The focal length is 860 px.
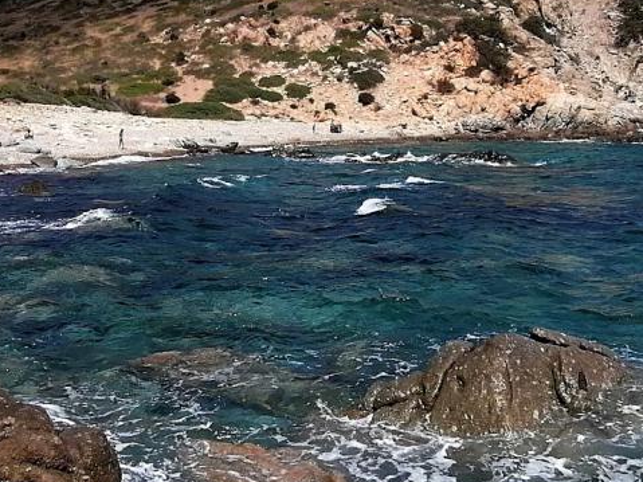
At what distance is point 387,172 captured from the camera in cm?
4227

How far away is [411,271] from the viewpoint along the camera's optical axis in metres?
21.7

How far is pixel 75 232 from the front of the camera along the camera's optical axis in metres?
25.7

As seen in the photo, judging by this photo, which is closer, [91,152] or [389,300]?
[389,300]

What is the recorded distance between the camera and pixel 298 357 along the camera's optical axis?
15102 millimetres

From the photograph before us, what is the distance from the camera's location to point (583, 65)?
7378cm

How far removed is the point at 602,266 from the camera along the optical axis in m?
22.4

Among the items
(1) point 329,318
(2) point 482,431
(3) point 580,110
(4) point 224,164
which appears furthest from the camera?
(3) point 580,110

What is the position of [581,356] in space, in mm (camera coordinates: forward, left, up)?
(13191, -3964, -1779)

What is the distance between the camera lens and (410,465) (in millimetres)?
10991

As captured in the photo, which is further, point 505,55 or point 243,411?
point 505,55

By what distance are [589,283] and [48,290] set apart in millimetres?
12474

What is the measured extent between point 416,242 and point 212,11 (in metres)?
59.3

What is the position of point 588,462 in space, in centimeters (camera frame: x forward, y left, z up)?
(1106, -344, -287)

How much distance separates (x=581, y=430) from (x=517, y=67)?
193ft

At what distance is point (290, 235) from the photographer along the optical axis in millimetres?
26676

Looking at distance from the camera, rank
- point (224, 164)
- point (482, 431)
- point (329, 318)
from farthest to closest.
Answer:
point (224, 164) → point (329, 318) → point (482, 431)

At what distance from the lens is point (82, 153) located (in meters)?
44.4

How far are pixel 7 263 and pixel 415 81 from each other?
160 feet

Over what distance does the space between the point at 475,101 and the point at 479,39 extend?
906 cm

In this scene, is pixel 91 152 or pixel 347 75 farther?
pixel 347 75

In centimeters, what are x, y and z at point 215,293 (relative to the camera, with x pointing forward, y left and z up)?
(1961, 243, -121)

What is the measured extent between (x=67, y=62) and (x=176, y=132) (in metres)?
22.1
